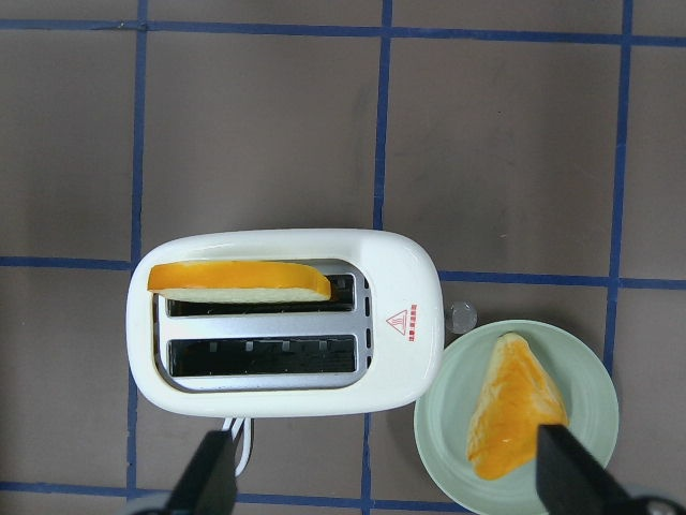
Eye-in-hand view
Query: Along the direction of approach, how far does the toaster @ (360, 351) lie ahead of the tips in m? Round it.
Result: around 0.19 meters
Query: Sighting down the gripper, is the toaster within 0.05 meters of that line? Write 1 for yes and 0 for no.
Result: 1
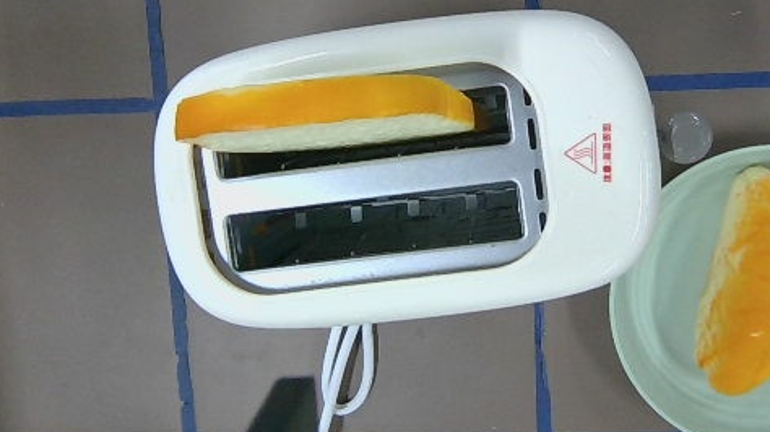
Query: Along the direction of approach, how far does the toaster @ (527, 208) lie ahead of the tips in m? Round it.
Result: around 0.17 meters
